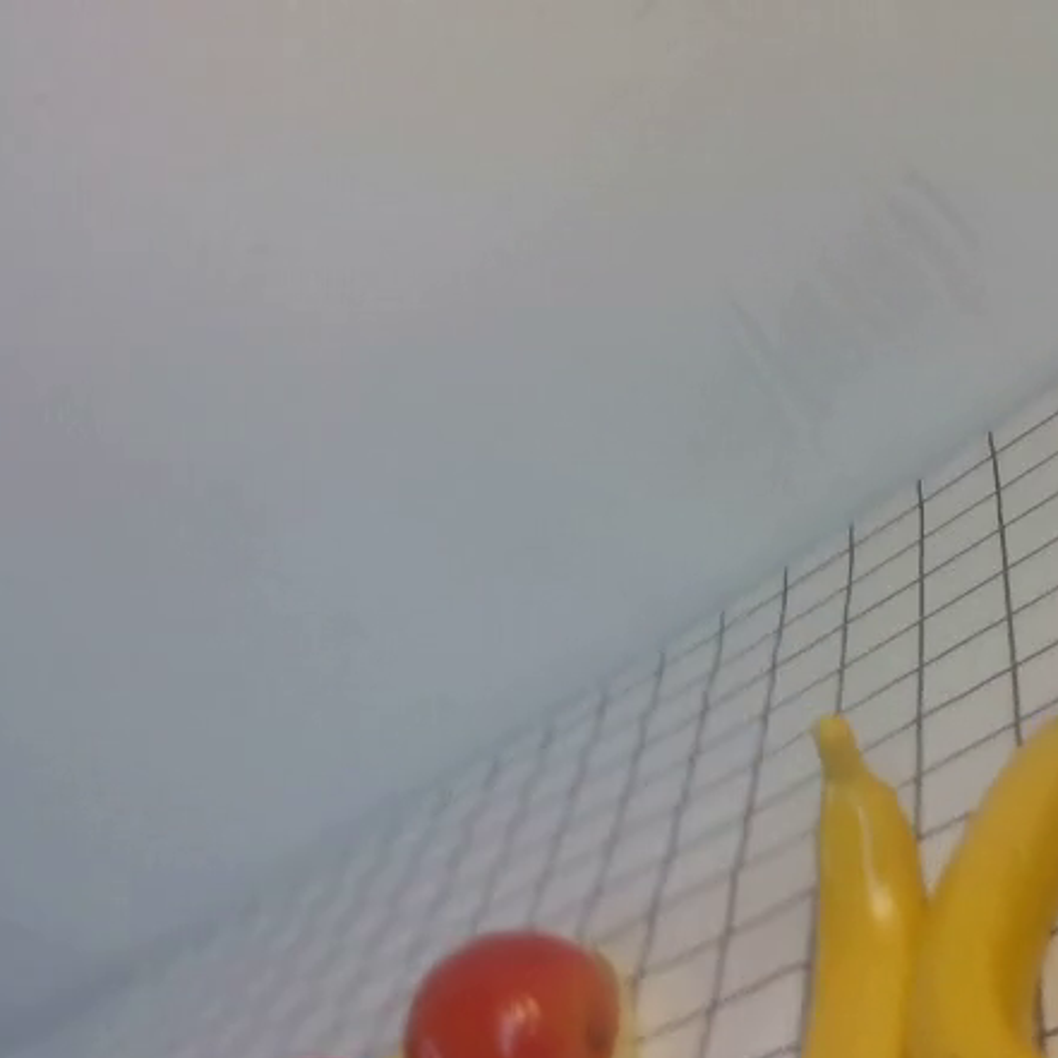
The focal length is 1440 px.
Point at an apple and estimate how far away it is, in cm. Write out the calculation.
Position in the image: (512, 1030)
Endpoints: (410, 1017), (610, 1057)
Size in pixels = √((610 - 410)² + (1057 - 1017)²) = 204 px
True size ≈ 7.4 cm
Depth = focal length · true size / size in pixels = 1440 · 7.4 / 204 = 52.2 cm
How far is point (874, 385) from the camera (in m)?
0.745
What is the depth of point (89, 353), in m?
0.732
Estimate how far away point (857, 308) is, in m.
0.725
